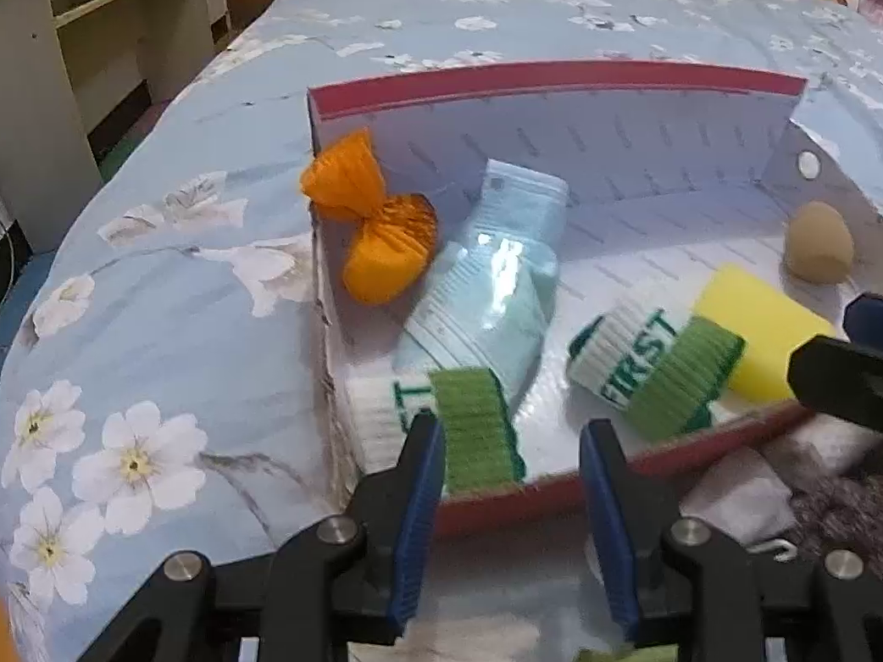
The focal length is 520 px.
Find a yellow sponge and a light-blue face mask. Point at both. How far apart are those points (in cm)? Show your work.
Yellow sponge: pixel (739, 303), depth ≈ 21.4 cm
Light-blue face mask: pixel (485, 310), depth ≈ 20.0 cm
Gap in the image plane ≈ 11.1 cm
Depth gap = 21.4 − 20.0 = 1.4 cm
Distance = √(gap in the image plane² + depth gap²) = √(11.1² + 1.4²) = 11.2 cm
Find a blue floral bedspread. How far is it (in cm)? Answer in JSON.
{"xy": [159, 421], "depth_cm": 17.8}
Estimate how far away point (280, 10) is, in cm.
74.5
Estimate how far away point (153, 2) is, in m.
1.44
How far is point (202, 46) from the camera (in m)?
1.64
